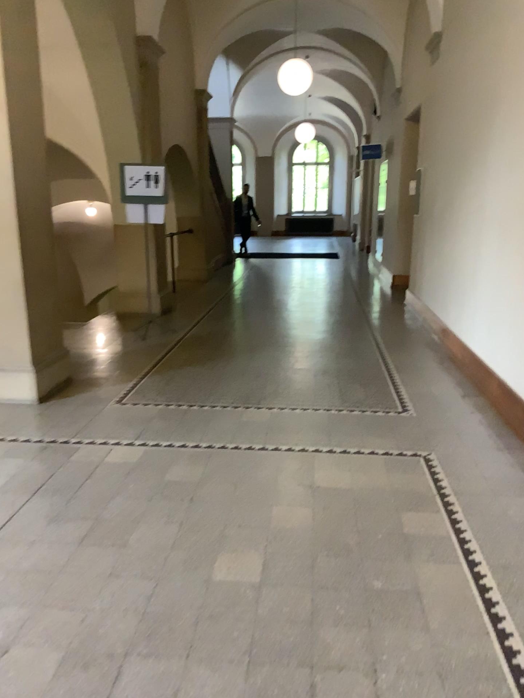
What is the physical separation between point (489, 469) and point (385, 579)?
4.01 ft

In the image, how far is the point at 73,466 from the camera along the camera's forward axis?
3292 millimetres

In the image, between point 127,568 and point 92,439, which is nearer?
point 127,568

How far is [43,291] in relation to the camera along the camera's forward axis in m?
4.48

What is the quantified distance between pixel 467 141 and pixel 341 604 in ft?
13.1

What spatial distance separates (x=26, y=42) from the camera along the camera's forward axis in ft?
13.4

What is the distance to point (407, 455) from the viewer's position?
3470 millimetres

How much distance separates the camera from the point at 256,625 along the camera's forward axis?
2.05 metres

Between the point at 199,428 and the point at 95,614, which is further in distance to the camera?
the point at 199,428

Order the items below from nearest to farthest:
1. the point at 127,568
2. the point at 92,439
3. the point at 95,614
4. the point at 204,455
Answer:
the point at 95,614 → the point at 127,568 → the point at 204,455 → the point at 92,439

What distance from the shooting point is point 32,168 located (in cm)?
411

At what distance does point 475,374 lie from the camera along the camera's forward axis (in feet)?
14.6

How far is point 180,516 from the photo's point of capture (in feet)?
9.10

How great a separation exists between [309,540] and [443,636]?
71cm

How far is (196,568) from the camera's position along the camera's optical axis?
2378mm

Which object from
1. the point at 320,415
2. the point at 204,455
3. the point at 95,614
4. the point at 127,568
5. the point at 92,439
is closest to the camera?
the point at 95,614

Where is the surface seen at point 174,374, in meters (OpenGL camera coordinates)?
(-0.74, -0.21, -4.99)

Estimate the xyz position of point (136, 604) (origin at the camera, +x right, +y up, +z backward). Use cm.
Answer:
(-46, -94, -216)

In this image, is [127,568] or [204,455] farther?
[204,455]

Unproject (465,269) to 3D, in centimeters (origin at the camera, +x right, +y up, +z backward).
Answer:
(167, 65, -481)

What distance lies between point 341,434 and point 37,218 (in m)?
2.69

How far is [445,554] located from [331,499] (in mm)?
640

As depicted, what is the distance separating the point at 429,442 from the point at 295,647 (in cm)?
200
